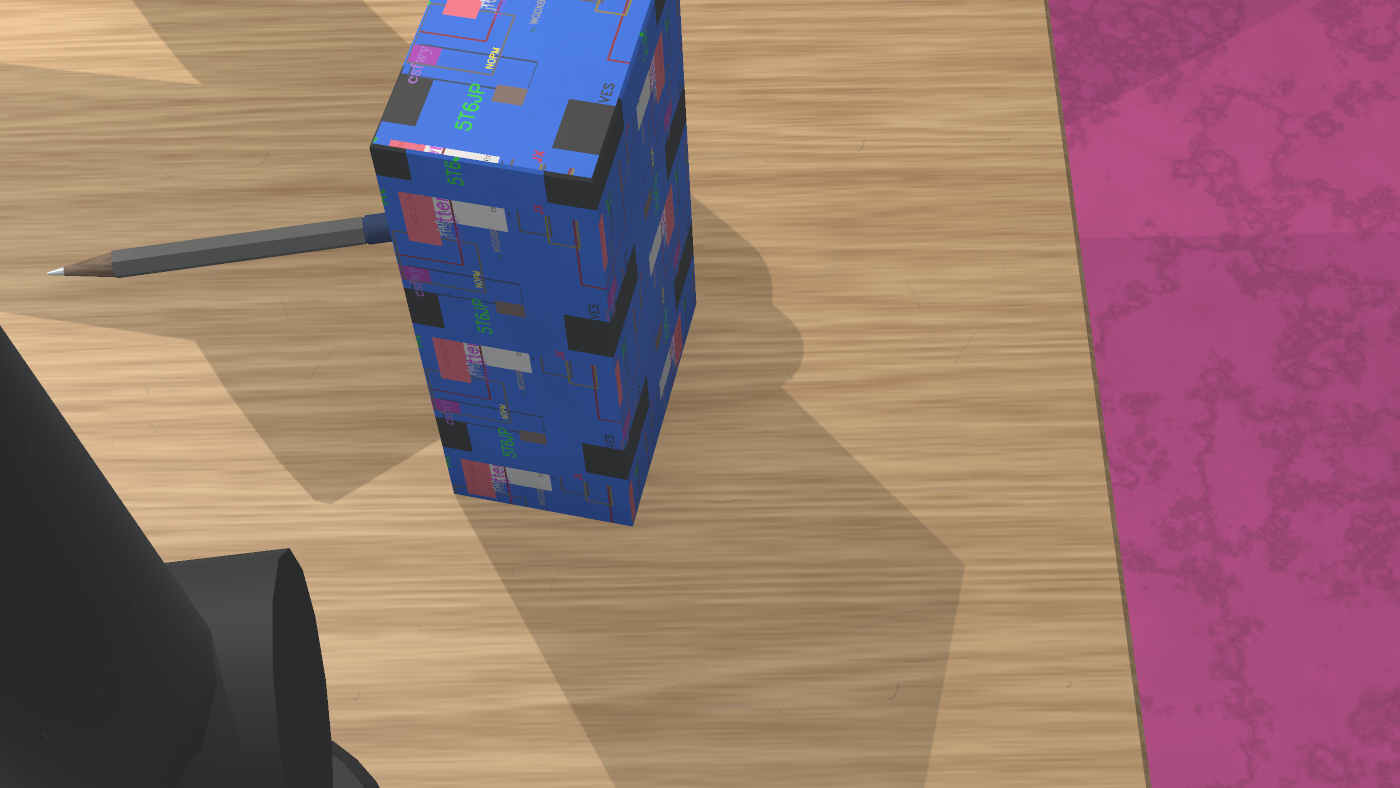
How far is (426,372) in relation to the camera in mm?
613

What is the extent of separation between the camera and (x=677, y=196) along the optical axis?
2.095 ft

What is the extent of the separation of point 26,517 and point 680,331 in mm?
366

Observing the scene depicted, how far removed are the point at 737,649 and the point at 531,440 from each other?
0.289 feet

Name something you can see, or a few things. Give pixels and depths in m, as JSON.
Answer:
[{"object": "pencil", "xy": [233, 248], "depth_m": 0.717}]

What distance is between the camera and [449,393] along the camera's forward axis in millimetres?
620

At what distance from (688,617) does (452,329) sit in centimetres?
12.0

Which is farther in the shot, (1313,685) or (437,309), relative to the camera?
(1313,685)

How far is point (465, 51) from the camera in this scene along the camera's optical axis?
0.547 metres

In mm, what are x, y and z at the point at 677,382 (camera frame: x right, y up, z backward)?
(-7, 4, -691)

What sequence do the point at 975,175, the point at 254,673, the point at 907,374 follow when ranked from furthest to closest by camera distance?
1. the point at 975,175
2. the point at 907,374
3. the point at 254,673

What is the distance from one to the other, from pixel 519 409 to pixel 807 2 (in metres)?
0.242

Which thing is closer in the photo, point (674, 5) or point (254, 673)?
point (254, 673)

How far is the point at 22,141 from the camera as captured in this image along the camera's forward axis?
758 millimetres

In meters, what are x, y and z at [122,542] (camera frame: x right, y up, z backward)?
(-0.105, -0.027, -0.384)

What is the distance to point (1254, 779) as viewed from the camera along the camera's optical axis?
4.877 feet

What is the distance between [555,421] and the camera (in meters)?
0.619

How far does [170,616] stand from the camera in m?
0.416
